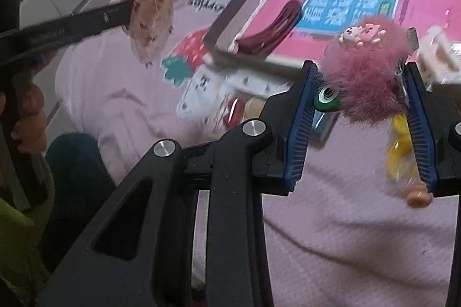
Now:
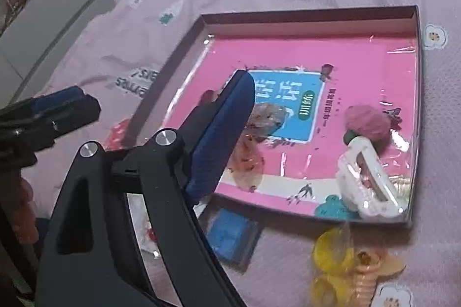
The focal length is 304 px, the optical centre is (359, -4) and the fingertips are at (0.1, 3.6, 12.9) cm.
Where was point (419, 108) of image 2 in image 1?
out of view
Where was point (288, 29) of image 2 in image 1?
out of view
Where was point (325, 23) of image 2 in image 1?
out of view
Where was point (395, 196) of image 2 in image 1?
out of view
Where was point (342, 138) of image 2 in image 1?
[417, 33]
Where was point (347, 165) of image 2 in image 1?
[425, 45]
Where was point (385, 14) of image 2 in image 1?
out of view
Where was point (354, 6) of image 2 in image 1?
out of view
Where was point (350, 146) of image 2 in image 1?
[427, 32]
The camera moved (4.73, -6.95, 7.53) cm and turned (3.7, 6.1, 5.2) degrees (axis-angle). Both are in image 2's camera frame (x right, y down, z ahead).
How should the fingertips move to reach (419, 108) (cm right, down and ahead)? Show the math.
Same point in image 1: out of view, so can't triangulate
Depth ≈ 22.8 cm
Right of the camera ≈ 4.8 cm
Down from the camera ≈ 9.0 cm
From the fingertips = (right, down, depth) - fingertips = (4.8, 9.0, 22.8) - (0.1, 3.6, 12.9) = (4.7, 5.4, 9.9) cm
Is that point where the fingertips would close? no
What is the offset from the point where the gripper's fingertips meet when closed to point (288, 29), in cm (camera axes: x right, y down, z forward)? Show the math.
Same point in image 1: out of view, so can't triangulate
Depth ≈ 37.7 cm
Right of the camera ≈ -9.1 cm
Down from the camera ≈ 4.3 cm
From the fingertips = (right, down, depth) - fingertips = (-9.1, 4.3, 37.7) - (0.1, 3.6, 12.9) = (-9.2, 0.7, 24.8) cm
Is that point where the fingertips would close? no
